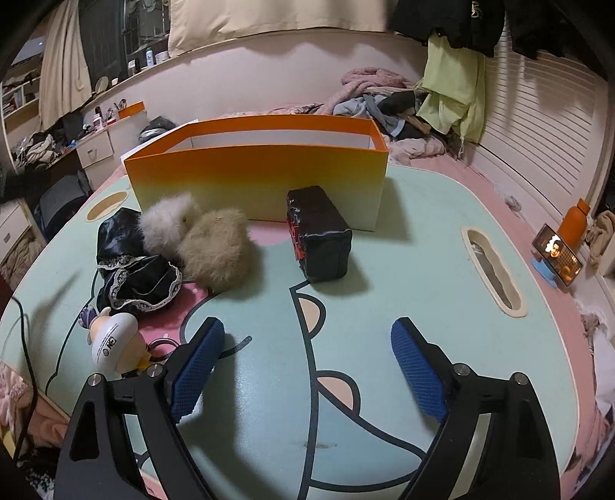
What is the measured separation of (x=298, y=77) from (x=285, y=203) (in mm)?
1318

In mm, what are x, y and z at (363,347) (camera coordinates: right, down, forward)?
(29, 46, 113)

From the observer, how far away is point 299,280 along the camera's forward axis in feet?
0.486

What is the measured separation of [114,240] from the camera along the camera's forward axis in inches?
4.58

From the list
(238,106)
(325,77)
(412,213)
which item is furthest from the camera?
(238,106)

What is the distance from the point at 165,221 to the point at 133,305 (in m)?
0.057

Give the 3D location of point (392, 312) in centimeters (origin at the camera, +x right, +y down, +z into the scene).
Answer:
(5.0, 3.1, 12.9)

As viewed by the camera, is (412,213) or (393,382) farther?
(412,213)

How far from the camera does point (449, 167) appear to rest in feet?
2.439

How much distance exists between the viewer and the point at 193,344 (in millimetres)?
84

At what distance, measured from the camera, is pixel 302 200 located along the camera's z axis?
146 mm

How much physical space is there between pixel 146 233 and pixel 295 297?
105mm

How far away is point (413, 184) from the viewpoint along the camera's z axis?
0.252 meters

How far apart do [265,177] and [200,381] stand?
5.39 inches

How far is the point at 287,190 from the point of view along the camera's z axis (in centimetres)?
16.8

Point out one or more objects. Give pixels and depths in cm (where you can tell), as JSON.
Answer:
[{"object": "small figure keychain", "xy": [115, 342], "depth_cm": 7.7}, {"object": "white pompom", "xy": [169, 222], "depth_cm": 13.3}, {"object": "mint table", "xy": [423, 239], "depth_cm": 17.7}, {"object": "beige pompom", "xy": [215, 246], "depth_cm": 12.8}, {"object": "black pouch", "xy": [322, 234], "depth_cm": 12.2}, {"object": "black lace-trimmed cloth", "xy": [131, 265]}]

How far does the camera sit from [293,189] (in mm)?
166

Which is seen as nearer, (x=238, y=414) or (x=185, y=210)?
(x=238, y=414)
